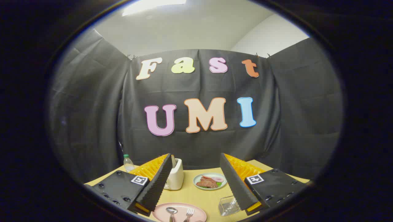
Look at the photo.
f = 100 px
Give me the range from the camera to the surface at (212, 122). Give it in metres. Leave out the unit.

0.815

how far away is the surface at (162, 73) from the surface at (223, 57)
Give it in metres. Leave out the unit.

0.702

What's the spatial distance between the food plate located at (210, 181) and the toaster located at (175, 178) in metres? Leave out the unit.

0.197

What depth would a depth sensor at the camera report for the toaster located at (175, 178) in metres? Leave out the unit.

0.391

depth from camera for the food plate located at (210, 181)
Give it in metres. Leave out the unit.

0.445

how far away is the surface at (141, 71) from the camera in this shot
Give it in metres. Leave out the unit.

0.912

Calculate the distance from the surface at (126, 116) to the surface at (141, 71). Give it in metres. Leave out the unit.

0.604

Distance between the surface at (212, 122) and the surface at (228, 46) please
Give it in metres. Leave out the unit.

1.691

